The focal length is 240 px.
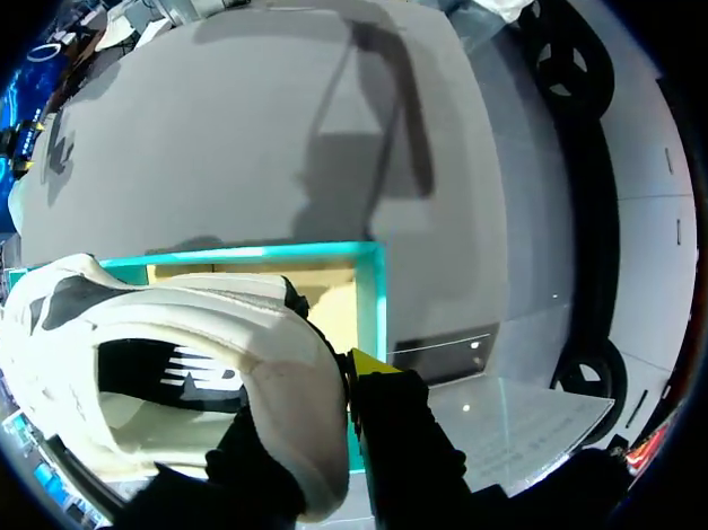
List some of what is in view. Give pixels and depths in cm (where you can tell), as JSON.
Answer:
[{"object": "raised shoe", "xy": [195, 367]}, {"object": "desk", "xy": [274, 118], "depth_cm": 30.9}]

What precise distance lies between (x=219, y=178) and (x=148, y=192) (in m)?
0.156

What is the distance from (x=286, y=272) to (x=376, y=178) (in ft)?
0.622

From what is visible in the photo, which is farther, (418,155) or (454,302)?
(454,302)

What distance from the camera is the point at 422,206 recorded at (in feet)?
1.149

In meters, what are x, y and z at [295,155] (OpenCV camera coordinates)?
(-0.086, -0.163, 0.320)

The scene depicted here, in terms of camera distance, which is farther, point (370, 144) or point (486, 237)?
point (486, 237)

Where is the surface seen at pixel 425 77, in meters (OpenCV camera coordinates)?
(0.138, -0.351, 0.331)

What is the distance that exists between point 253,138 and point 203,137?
0.310ft

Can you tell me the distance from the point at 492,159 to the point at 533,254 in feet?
0.682

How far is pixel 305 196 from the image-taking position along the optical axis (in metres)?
0.328

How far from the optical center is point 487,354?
1.297 ft

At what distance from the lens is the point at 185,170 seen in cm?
29.7

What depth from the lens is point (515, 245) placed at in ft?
1.253

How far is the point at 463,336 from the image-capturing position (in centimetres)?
38.2

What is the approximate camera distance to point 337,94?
317mm

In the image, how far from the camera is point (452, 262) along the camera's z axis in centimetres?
36.4

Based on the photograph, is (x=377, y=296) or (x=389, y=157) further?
(x=389, y=157)
